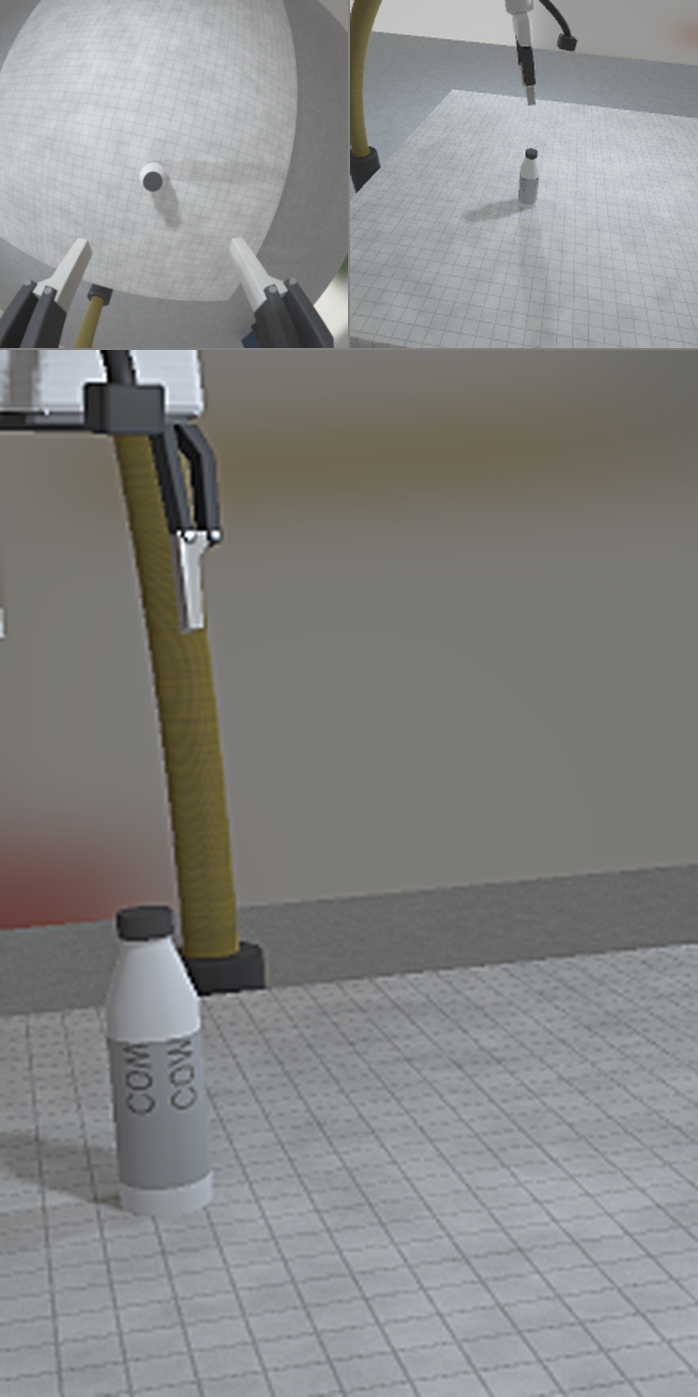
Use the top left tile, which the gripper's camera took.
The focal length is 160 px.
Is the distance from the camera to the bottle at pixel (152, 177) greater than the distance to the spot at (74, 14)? no
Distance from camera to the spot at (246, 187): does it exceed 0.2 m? yes
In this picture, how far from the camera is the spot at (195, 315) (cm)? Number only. 141.2
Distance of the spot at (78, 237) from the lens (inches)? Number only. 15.9
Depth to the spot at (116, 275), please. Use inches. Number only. 17.2
